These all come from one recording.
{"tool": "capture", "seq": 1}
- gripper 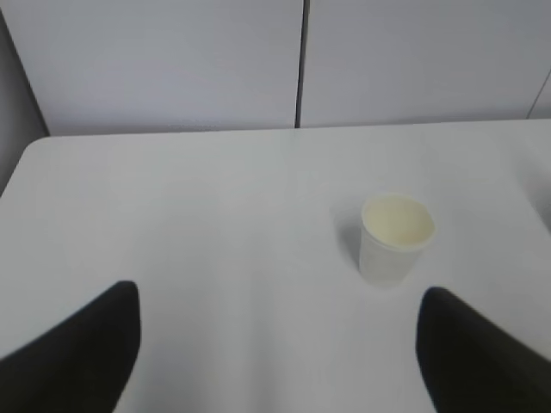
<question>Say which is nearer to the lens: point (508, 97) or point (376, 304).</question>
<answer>point (376, 304)</answer>
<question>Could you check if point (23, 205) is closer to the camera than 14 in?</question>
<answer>no</answer>
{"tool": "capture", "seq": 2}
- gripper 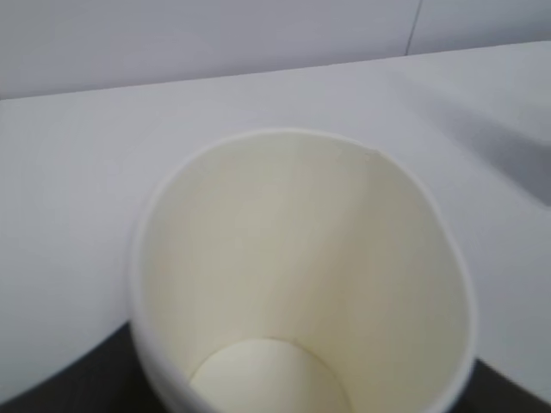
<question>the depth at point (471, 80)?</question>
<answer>16.2 in</answer>
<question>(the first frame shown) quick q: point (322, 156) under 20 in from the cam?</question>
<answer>no</answer>
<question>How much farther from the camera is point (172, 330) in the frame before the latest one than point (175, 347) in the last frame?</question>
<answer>12.5 in</answer>
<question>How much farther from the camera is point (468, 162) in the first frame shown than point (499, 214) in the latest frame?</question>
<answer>15.2 in</answer>
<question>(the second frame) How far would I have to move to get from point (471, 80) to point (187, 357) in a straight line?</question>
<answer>15.5 in</answer>
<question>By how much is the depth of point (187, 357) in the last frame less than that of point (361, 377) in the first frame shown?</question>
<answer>10.7 in</answer>
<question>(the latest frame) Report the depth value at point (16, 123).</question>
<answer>10.4 in</answer>
